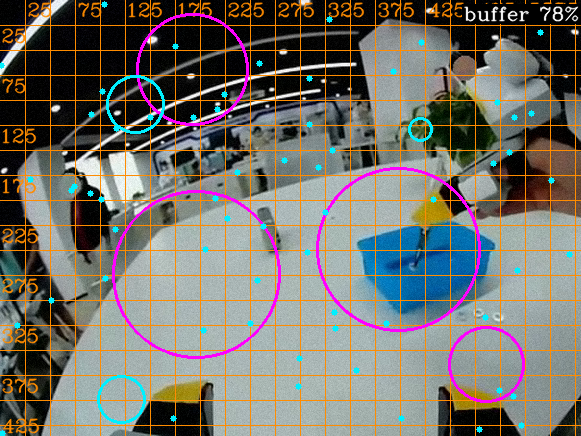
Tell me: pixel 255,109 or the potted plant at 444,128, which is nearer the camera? The potted plant at 444,128 is closest.
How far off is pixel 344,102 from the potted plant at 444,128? I'd say 537.5 centimetres.
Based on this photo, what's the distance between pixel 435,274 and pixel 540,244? That's roughly 28.9 centimetres.
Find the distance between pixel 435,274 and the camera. Roughly 24.9 centimetres.
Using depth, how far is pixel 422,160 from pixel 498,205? 112.7 centimetres or so.
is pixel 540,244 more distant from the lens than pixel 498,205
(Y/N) Y
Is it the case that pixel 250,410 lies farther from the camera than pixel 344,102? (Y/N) N
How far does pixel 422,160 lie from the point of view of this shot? 113.3 centimetres or so.
